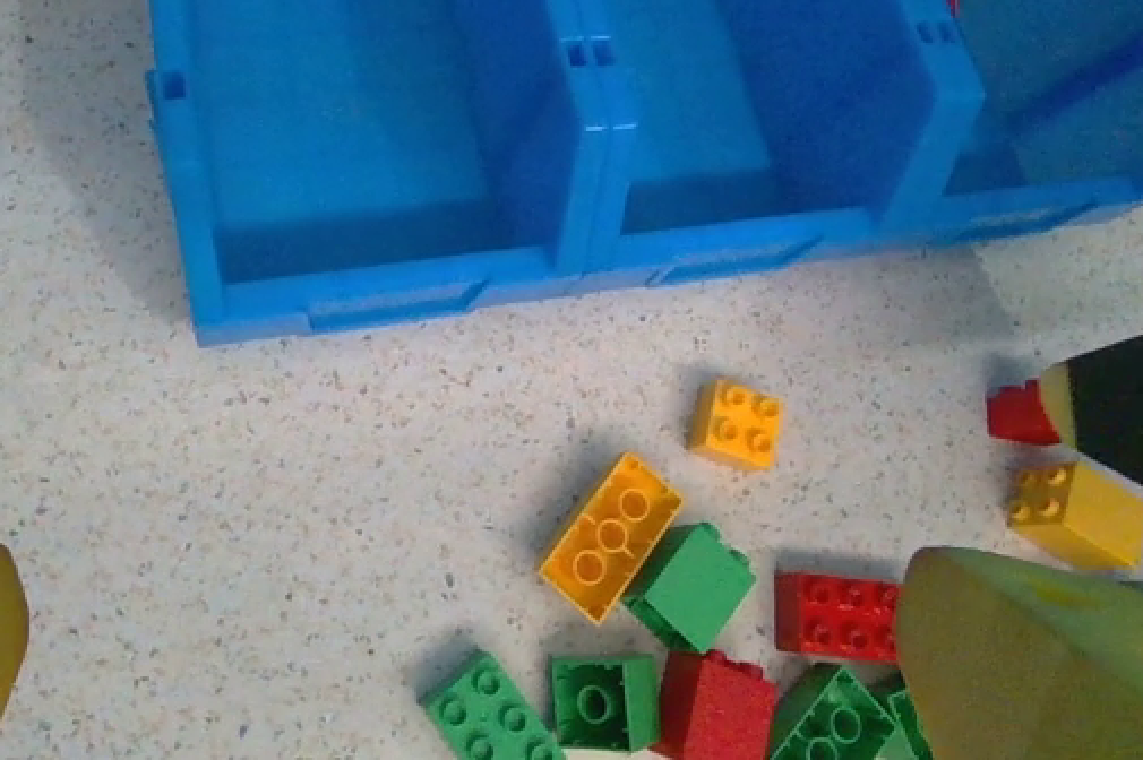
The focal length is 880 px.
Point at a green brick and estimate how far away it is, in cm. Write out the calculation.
Position in the image: (480, 713)
Edge pixels: (459, 759), (528, 707)
Span in the image = √((528 − 459)² + (759 − 707)²) = 86 px
True span ≈ 3.1 cm
Distance = focal length × true span ÷ span in the image = 880 × 3.1 ÷ 86 = 31.7 cm
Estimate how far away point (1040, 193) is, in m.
0.411
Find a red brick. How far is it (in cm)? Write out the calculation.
Position in the image: (718, 702)
Edge pixels: (662, 703), (768, 727)
Span in the image = √((768 − 662)² + (727 − 703)²) = 109 px
True span ≈ 3.9 cm
Distance = focal length × true span ÷ span in the image = 880 × 3.9 ÷ 109 = 31.5 cm
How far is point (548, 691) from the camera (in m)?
0.350
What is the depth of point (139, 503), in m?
0.347
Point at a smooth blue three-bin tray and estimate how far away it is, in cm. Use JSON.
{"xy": [537, 12], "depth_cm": 34.1}
